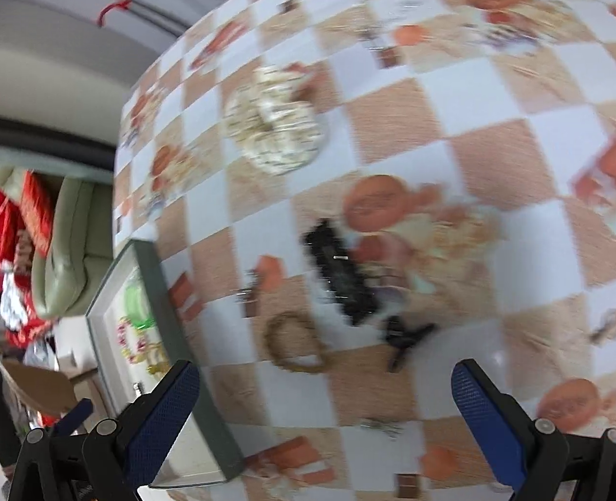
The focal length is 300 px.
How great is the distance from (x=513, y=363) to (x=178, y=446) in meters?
0.384

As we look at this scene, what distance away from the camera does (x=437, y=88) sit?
197mm

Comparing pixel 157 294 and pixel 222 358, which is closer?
pixel 222 358

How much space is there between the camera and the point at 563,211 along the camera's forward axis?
0.146 m

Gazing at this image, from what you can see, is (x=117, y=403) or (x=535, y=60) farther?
(x=117, y=403)

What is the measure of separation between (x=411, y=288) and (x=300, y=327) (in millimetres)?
94

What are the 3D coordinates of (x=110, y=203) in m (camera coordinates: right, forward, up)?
(-0.815, 1.035, 0.211)

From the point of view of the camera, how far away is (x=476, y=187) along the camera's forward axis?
17.9cm

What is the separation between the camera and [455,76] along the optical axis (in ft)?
0.622

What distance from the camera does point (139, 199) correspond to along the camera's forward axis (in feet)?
1.268

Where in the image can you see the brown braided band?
[295, 342]

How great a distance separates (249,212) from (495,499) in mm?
327

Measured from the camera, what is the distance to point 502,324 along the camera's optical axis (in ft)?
0.529

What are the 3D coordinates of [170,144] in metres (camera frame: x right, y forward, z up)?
(-0.186, 0.359, 0.146)

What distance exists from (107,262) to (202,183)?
92.2 cm

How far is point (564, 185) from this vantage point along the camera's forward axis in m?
0.146

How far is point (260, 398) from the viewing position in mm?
248

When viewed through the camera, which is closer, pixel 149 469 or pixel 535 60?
pixel 149 469
